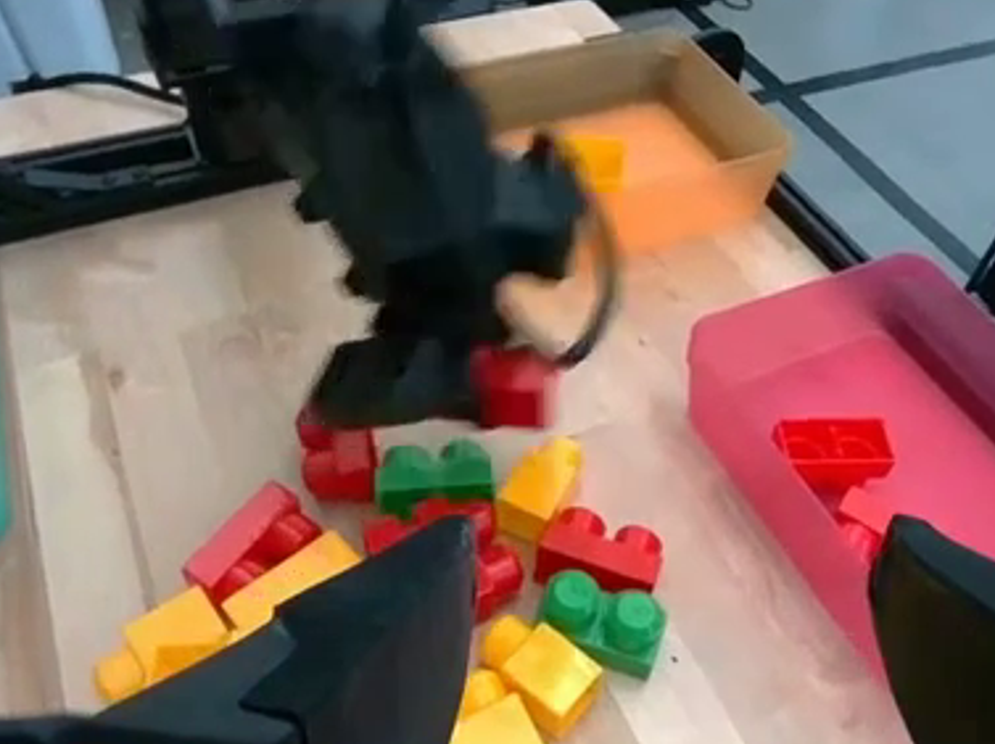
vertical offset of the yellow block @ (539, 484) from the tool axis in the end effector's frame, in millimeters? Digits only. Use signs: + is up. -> -150
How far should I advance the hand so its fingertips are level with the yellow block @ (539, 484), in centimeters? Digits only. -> 32.2
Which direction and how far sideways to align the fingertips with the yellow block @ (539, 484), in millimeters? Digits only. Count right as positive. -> -44
